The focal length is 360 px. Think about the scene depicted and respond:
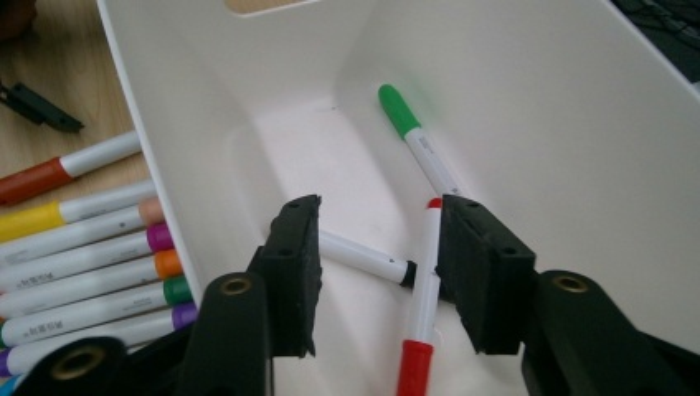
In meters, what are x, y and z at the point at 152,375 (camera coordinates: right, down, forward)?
(-0.034, 0.031, 0.062)

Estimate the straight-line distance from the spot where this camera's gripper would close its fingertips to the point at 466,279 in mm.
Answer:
36

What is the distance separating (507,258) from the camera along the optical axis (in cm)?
7.0

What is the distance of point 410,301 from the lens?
234mm

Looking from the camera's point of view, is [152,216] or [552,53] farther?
[152,216]

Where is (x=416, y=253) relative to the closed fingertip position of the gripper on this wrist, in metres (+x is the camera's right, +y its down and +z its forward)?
(0.038, 0.029, 0.134)

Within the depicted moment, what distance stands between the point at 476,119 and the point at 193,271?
8.37 inches

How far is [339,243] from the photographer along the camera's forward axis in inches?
9.38

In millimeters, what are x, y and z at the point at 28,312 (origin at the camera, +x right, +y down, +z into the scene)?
(-176, 62, 195)

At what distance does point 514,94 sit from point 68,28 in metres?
0.34

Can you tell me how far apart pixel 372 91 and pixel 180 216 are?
0.22m

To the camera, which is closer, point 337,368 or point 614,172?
point 614,172

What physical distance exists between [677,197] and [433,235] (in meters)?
0.12

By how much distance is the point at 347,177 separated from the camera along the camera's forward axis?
0.869 feet

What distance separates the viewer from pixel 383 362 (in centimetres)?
21.9

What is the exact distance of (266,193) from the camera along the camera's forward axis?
0.25 m

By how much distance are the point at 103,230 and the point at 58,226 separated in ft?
0.09

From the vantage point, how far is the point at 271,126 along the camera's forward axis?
0.27 m

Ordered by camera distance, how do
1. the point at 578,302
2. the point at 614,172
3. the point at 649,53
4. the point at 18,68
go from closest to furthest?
the point at 578,302, the point at 649,53, the point at 614,172, the point at 18,68

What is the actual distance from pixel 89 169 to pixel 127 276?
83 mm

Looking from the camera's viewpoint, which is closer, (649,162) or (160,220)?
(649,162)

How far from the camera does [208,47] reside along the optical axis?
7.95 inches

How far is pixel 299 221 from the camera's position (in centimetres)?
9.0

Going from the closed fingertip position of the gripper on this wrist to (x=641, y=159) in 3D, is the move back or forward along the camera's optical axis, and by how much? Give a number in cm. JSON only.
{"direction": "forward", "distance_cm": 4.4}

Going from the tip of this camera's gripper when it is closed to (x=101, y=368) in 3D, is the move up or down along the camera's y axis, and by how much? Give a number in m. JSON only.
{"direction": "down", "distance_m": 0.017}

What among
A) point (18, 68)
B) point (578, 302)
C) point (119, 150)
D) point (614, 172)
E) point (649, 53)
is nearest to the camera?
point (578, 302)

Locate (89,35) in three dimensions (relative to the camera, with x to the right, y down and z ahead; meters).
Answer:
(-0.207, -0.132, 0.285)
